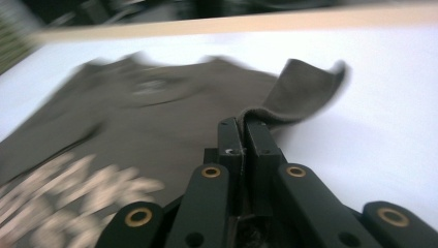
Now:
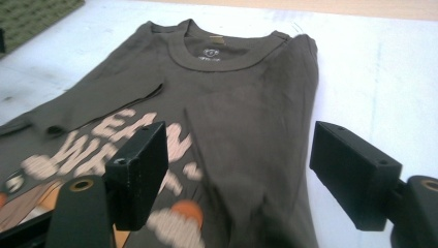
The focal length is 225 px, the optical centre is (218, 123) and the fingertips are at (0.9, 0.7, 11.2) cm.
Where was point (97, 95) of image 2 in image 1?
[31, 145]
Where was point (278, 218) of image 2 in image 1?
out of view
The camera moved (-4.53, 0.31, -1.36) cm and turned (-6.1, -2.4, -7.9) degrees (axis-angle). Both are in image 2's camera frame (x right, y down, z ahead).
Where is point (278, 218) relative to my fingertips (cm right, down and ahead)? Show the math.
Match in image 1: out of view, so can't triangulate
Depth ≈ 12.6 cm
Right of the camera = (x - centre x) × depth / focal length = (278 - 218) × 12.6 / 225 = 3.4 cm
Down from the camera = (y - centre y) × depth / focal length = (218 - 123) × 12.6 / 225 = 5.3 cm
Offset = (right, down, depth) - fingertips = (3.4, 5.3, 12.6) - (0.9, 0.7, 11.2) = (2.5, 4.6, 1.4) cm
If I closed now, would that point be between the fingertips? no
